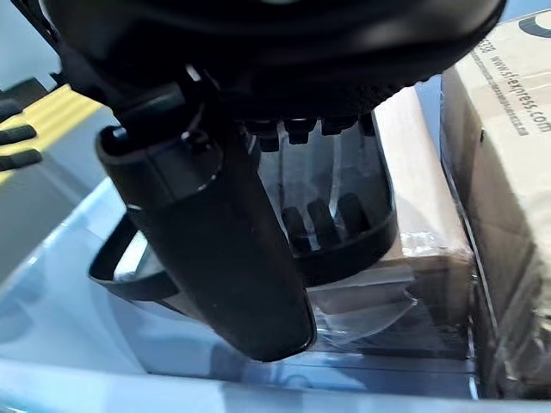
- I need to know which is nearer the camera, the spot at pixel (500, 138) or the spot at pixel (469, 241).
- The spot at pixel (500, 138).
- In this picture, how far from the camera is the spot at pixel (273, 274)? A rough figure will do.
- Roughly 8 cm.
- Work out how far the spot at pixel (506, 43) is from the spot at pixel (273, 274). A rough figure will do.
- Roughly 28 cm.
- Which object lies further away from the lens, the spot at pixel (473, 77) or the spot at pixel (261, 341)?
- The spot at pixel (473, 77).
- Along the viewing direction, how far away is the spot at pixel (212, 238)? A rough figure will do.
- Roughly 7 cm.
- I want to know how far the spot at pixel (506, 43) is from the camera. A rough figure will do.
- Roughly 21 cm.
